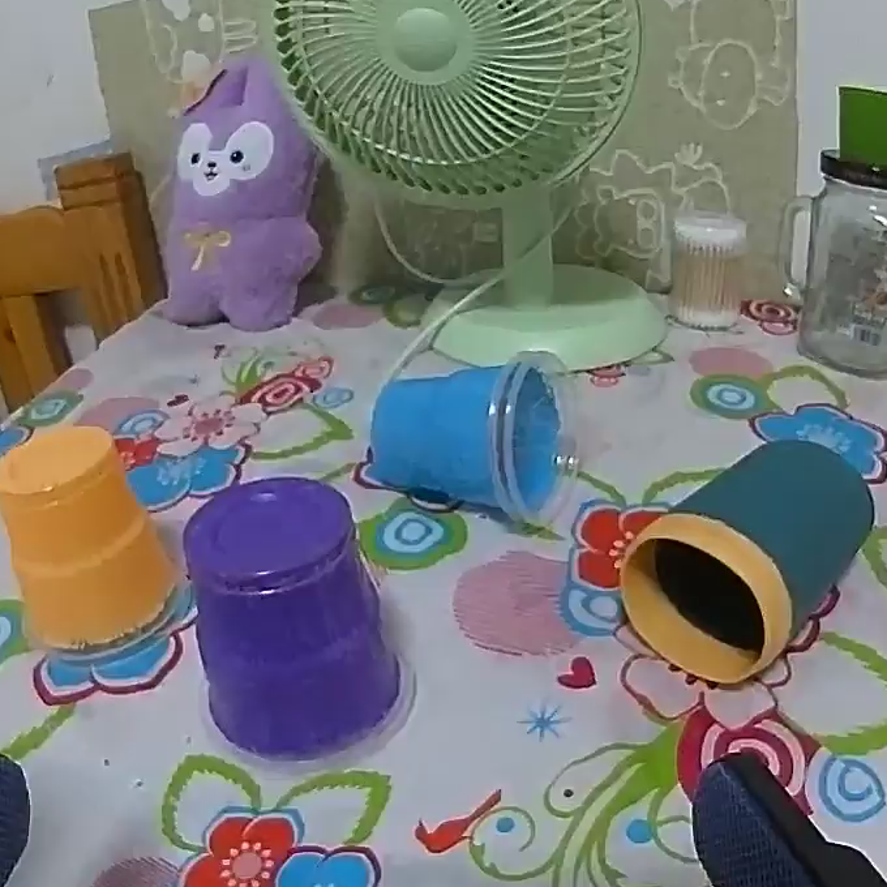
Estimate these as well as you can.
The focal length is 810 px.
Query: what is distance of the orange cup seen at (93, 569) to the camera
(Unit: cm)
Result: 30.2 cm
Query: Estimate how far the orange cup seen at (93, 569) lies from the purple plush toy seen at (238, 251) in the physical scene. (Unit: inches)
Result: 14.5 in
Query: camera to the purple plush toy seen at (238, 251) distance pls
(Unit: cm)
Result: 58.9 cm
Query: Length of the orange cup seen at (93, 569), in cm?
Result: 9.3 cm
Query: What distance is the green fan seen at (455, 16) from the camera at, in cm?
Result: 35.1 cm
